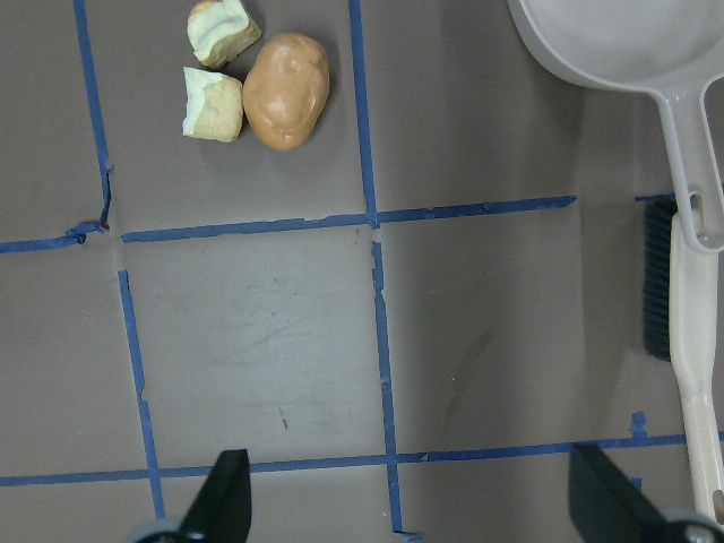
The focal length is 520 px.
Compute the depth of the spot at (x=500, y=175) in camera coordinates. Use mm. 474
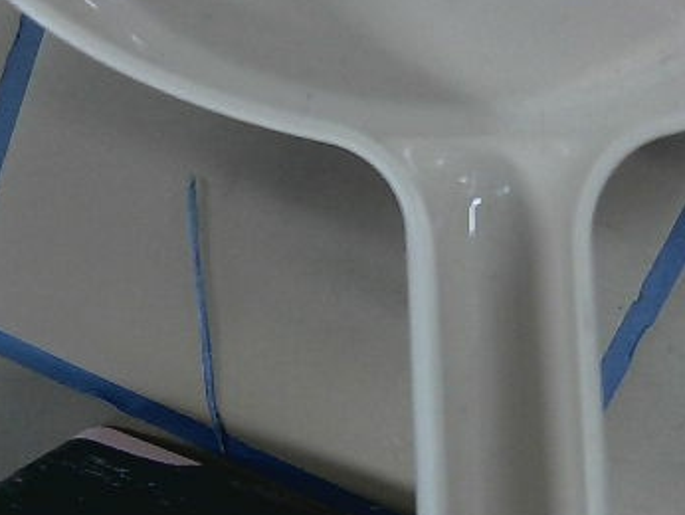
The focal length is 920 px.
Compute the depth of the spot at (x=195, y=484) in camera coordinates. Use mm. 340
